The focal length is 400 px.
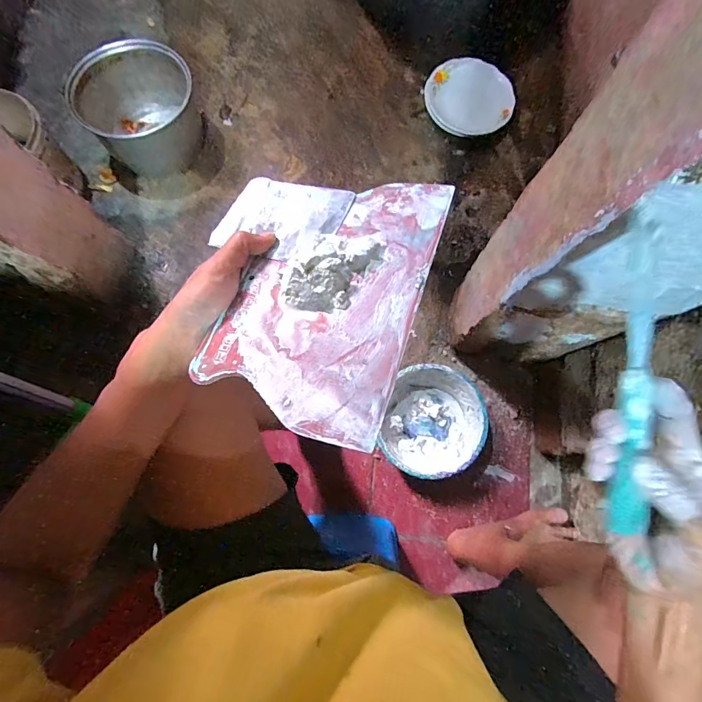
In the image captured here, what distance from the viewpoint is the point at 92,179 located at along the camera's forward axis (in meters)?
0.896

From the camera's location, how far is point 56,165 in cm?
82.6

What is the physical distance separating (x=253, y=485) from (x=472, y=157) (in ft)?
3.009

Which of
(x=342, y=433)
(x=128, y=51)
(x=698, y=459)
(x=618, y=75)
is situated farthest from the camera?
(x=128, y=51)

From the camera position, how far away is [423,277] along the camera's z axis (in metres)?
0.268

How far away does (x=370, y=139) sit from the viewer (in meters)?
0.975

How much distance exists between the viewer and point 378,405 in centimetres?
22.9

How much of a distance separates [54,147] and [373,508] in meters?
0.959

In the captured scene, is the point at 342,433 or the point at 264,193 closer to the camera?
the point at 342,433

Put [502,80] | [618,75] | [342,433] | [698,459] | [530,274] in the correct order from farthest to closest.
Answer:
1. [502,80]
2. [530,274]
3. [618,75]
4. [698,459]
5. [342,433]

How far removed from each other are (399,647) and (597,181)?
388mm

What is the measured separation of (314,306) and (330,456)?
0.570 meters

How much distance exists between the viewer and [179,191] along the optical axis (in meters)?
0.953

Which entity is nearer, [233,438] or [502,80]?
[233,438]

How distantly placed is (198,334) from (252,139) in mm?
841

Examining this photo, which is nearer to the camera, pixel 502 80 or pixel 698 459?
pixel 698 459

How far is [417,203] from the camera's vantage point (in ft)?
1.006

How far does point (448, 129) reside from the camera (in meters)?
0.975

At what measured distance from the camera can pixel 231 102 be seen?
3.256ft

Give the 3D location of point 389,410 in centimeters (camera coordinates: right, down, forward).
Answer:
(7.6, 11.6, 78.5)

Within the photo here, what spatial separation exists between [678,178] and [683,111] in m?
0.041

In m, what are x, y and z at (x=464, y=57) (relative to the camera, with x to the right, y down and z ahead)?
(0.273, -0.708, 0.971)

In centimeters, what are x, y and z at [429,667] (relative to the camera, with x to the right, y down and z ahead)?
(5.1, 20.6, 26.2)
